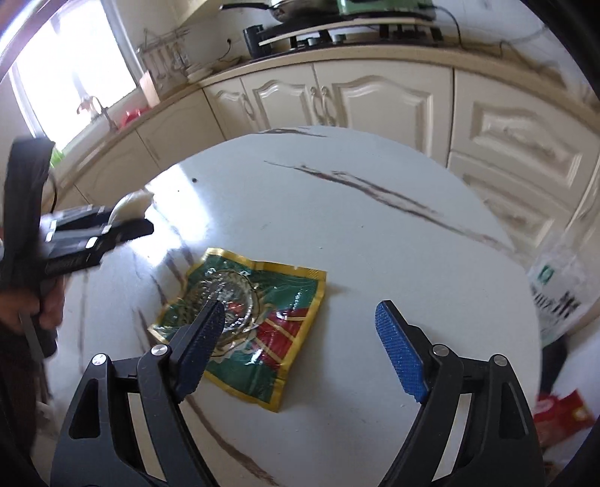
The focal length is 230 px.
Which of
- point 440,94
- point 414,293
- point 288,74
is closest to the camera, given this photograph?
point 414,293

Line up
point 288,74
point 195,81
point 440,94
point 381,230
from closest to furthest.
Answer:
point 381,230 < point 440,94 < point 288,74 < point 195,81

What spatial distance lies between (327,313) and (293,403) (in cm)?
5.6

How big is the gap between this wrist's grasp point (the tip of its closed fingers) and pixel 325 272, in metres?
0.031

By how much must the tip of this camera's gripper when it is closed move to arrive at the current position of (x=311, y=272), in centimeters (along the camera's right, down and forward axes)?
(0.8, -1.6, 2.2)

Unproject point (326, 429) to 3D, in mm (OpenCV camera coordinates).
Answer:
(15, 96, 88)

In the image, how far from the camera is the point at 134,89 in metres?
1.168

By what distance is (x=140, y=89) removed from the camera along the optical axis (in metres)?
1.169

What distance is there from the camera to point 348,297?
135 mm

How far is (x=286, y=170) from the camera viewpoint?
239mm

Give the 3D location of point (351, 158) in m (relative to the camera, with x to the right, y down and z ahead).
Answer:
(0.057, -0.086, 0.224)

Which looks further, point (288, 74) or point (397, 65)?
point (288, 74)

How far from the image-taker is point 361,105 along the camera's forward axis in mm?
561

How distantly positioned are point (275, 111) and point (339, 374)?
943mm

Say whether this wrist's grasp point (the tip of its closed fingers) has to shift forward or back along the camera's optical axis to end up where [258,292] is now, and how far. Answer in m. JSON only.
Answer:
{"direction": "forward", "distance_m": 0.022}

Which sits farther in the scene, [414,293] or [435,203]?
[435,203]

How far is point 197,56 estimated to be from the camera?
128.4 centimetres

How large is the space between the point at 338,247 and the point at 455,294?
0.281 ft

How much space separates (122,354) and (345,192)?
245mm

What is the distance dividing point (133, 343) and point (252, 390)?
120 millimetres

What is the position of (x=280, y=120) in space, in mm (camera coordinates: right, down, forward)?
(-66, -494, 857)

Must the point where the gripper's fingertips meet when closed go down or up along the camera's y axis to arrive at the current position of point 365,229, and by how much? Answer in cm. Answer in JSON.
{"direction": "up", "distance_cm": 4.5}

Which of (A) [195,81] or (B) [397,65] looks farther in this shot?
(A) [195,81]

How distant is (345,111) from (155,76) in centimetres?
157.1

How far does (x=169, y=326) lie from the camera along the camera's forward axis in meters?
0.145

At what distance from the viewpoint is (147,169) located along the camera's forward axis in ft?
3.382

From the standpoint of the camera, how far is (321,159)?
0.774 feet
